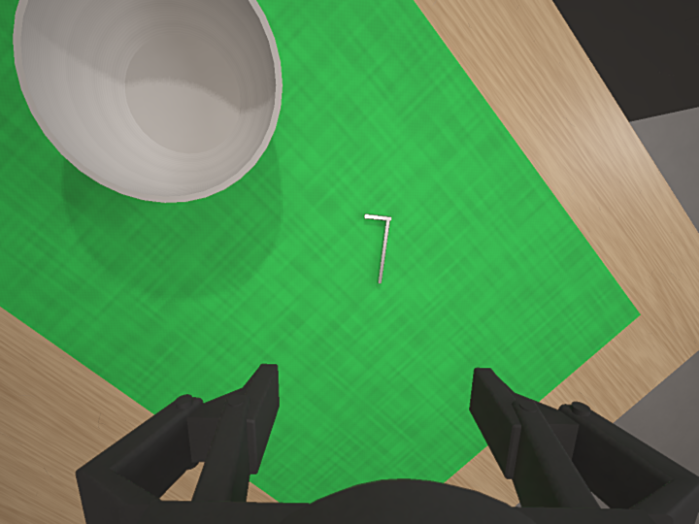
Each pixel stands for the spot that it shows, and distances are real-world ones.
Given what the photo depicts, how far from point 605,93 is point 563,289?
0.441 ft

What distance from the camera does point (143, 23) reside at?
16.6cm

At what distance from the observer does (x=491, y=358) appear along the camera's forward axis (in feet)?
0.80

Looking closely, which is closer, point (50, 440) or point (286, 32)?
point (286, 32)

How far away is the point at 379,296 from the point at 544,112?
162mm

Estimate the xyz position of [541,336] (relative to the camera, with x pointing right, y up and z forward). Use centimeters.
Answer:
(14.7, -5.7, 24.4)

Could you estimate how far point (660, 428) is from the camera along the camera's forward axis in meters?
1.36

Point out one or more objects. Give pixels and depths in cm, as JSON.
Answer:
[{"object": "bowl", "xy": [151, 89], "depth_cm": 17.7}, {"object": "hex key", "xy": [383, 243], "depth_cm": 21.1}]

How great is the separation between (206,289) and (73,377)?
0.11m

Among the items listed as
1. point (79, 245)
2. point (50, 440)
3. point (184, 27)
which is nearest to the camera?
point (184, 27)

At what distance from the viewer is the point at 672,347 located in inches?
10.25

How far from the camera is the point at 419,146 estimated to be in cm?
20.3

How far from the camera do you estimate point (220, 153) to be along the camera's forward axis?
18.4 cm

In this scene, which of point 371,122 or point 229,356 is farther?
point 229,356

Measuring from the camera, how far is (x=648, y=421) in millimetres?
1348

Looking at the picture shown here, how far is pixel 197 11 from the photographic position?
0.16 metres

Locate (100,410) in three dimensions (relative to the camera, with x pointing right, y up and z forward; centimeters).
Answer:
(-17.2, -10.3, 21.9)

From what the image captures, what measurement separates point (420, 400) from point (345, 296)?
0.10 metres
